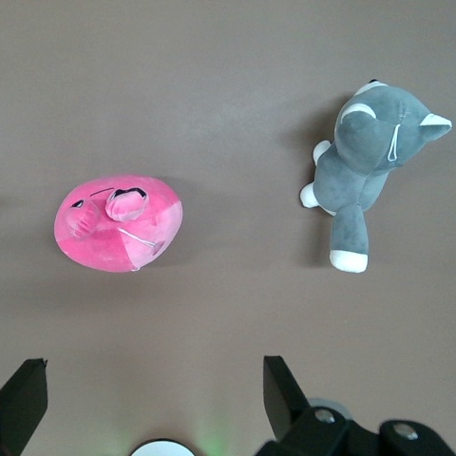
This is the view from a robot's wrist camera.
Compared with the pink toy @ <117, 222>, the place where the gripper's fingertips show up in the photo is lower.
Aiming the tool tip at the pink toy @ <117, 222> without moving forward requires 2.6 in to the left and 1.3 in up.
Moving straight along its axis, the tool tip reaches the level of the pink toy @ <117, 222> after 12.5 in.
